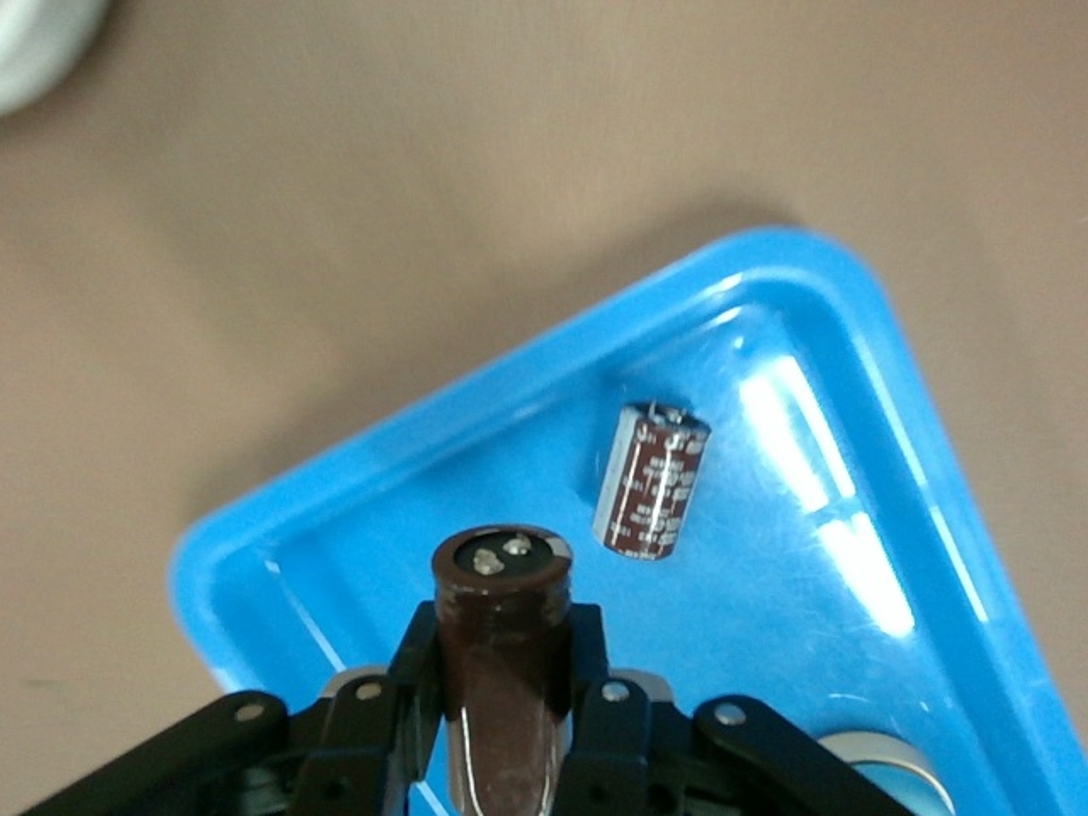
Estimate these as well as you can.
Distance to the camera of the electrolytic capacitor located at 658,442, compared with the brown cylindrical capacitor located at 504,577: farther.
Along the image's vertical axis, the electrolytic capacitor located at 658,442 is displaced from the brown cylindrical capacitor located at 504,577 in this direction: up.
